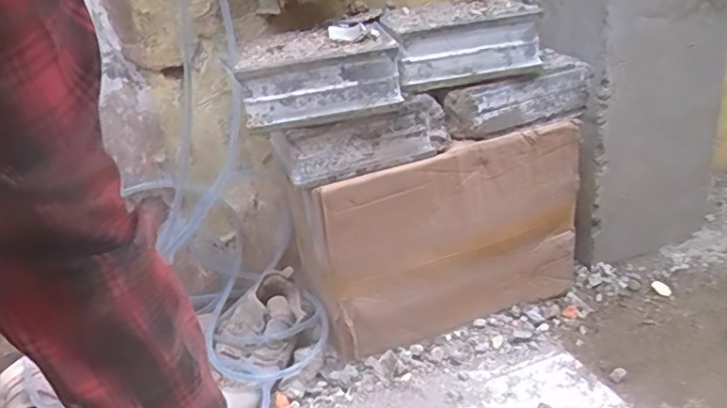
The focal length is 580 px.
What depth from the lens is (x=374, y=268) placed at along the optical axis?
0.796m

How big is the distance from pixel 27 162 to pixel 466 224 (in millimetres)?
649

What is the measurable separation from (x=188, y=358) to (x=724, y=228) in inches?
47.53

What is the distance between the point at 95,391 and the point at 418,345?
626 mm

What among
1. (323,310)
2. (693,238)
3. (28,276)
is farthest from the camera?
(693,238)

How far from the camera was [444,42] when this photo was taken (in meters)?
0.746

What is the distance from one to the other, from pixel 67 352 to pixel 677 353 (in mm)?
833

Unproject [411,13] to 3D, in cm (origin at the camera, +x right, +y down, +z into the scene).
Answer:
(6.7, -26.6, 80.6)

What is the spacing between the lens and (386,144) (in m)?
0.740

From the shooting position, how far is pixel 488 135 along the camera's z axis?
794mm

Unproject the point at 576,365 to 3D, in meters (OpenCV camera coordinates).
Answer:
(0.307, 0.232, 0.835)

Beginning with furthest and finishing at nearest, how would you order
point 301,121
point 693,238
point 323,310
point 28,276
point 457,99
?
1. point 693,238
2. point 323,310
3. point 457,99
4. point 301,121
5. point 28,276

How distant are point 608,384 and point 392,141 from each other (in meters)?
0.446

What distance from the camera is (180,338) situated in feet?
1.073

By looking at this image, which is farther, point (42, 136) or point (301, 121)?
point (301, 121)

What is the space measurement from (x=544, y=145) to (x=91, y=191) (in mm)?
686

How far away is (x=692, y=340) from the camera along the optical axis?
867 mm

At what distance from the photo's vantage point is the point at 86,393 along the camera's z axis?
0.294 metres

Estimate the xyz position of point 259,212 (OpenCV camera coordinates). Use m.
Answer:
(-0.172, 0.015, 0.949)

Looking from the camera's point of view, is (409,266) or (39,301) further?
(409,266)

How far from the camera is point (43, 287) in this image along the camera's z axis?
10.55 inches

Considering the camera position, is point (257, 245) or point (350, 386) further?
point (257, 245)

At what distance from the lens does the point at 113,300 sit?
0.925 ft
